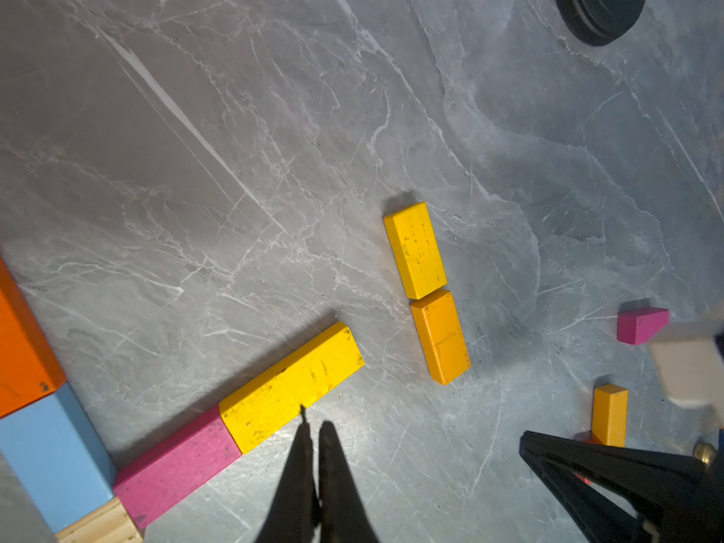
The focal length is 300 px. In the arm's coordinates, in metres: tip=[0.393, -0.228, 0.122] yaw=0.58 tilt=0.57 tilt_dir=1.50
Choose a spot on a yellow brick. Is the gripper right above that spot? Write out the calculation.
Yellow brick: pixel (292, 385)
Spot straight below the gripper: (259, 347)
Offset right in the image ≈ 0.019 m
Offset up in the image ≈ -0.021 m
Image right, in the arm's axes = (cos(yaw), sin(yaw)) = (cos(0.58), sin(0.58)) = (0.836, 0.548)
Image up, in the arm's axes = (-sin(yaw), cos(yaw)) = (-0.548, 0.836)
Move = offset right × image right + offset up × image up = 0.019 × (0.836, 0.548) + (-0.021) × (-0.548, 0.836) = (0.027, -0.007) m
Target = tip + move = (0.393, -0.228) + (0.027, -0.007) = (0.420, -0.235) m
Distance to move = √(0.027² + (-0.007)²) = 0.028 m
Lined up (within 0.02 m)? 0.028 ≥ 0.02, so no
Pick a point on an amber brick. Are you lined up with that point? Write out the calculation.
Amber brick: pixel (441, 335)
Spot straight below the gripper: (259, 347)
Offset right in the image ≈ 0.133 m
Offset up in the image ≈ -0.001 m
Image right, in the arm's axes = (cos(yaw), sin(yaw)) = (cos(0.58), sin(0.58)) = (0.836, 0.548)
Image up, in the arm's axes = (-sin(yaw), cos(yaw)) = (-0.548, 0.836)
Move = offset right × image right + offset up × image up = 0.133 × (0.836, 0.548) + (-0.001) × (-0.548, 0.836) = (0.112, 0.072) m
Target = tip + move = (0.393, -0.228) + (0.112, 0.072) = (0.505, -0.156) m
Distance to move = √(0.112² + 0.072²) = 0.133 m
Lined up (within 0.02 m)? 0.133 ≥ 0.02, so no
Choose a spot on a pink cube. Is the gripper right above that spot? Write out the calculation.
Pink cube: pixel (640, 324)
Spot straight below the gripper: (259, 347)
Offset right in the image ≈ 0.392 m
Offset up in the image ≈ -0.013 m (as if seen from straight overhead; perspective puts the point's pixel above the landing spot)
Image right, in the arm's axes = (cos(yaw), sin(yaw)) = (cos(0.58), sin(0.58)) = (0.836, 0.548)
Image up, in the arm's axes = (-sin(yaw), cos(yaw)) = (-0.548, 0.836)
Move = offset right × image right + offset up × image up = 0.392 × (0.836, 0.548) + (-0.013) × (-0.548, 0.836) = (0.335, 0.204) m
Target = tip + move = (0.393, -0.228) + (0.335, 0.204) = (0.728, -0.024) m
Distance to move = √(0.335² + 0.204²) = 0.392 m
Lined up (within 0.02 m)? 0.392 ≥ 0.02, so no
